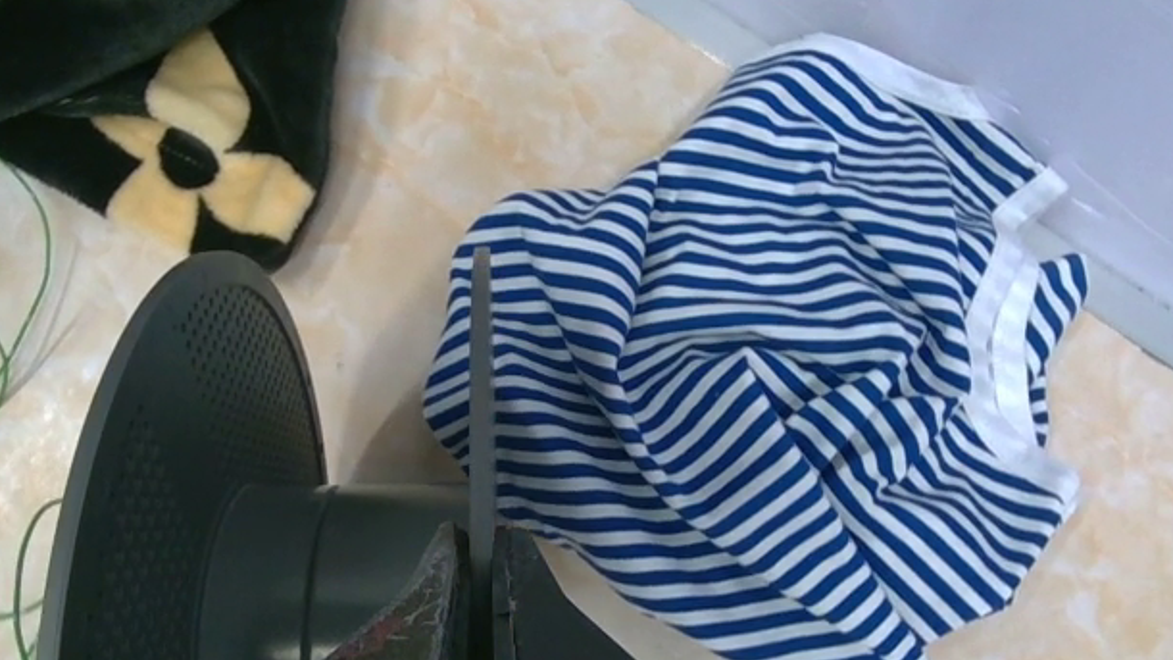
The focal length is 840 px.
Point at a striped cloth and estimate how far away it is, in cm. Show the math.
Pixel: (781, 310)
Edge pixels: (559, 191), (1064, 516)
Size in the image = √((1064 - 559)² + (516 - 191)²) = 601 px
Actual size ≈ 21.5 cm
Depth = focal length · actual size / size in the image = 840 · 21.5 / 601 = 30.0 cm
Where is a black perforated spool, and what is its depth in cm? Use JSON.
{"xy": [199, 430], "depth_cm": 19.0}
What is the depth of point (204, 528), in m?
0.192
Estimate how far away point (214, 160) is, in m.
0.333
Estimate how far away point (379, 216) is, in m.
0.338
